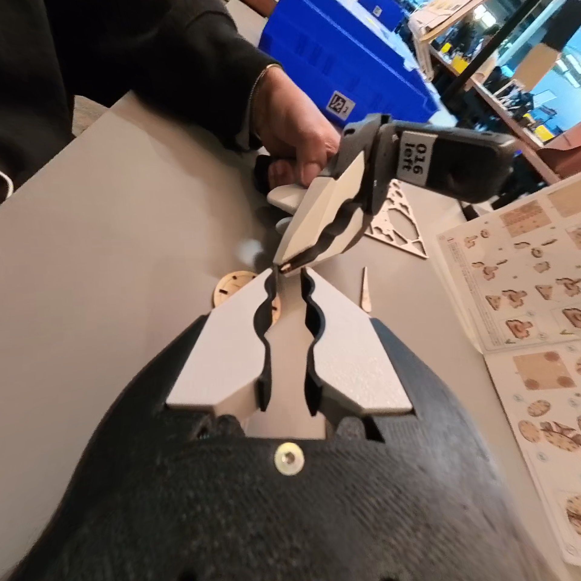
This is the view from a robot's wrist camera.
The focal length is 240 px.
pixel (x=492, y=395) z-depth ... 274 millimetres
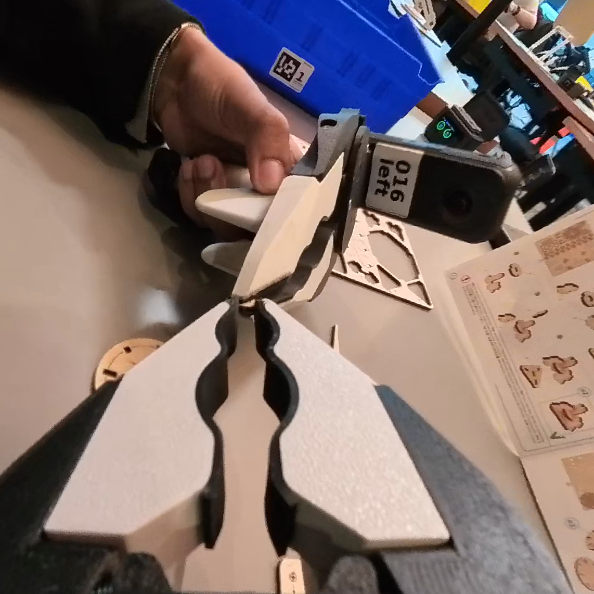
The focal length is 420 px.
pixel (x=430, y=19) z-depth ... 1199 millimetres
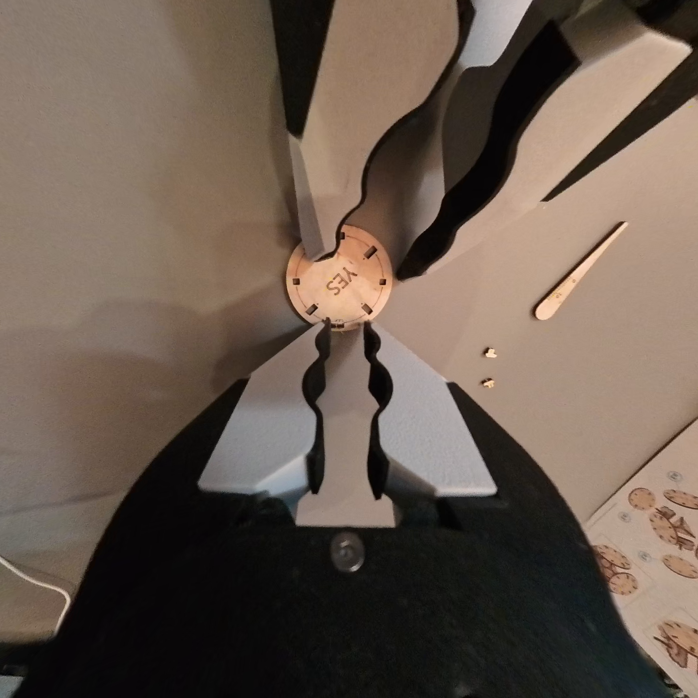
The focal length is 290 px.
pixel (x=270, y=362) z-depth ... 102 millimetres
